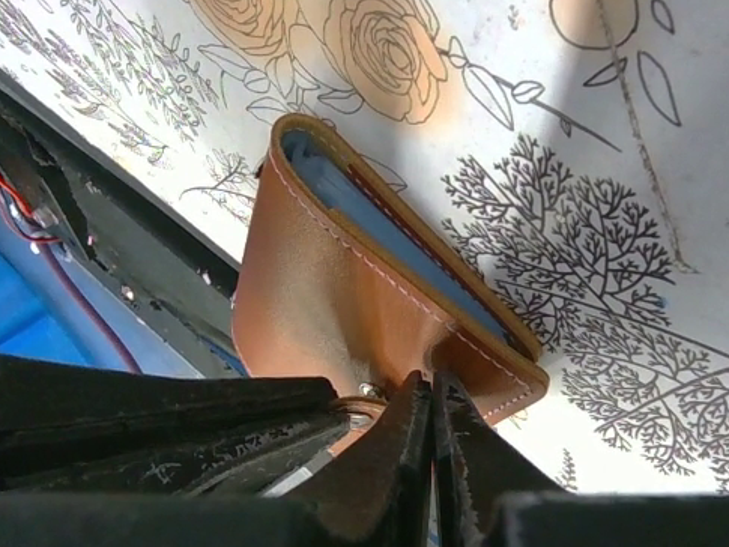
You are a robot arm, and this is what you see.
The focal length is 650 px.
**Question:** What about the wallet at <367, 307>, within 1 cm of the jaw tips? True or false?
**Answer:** False

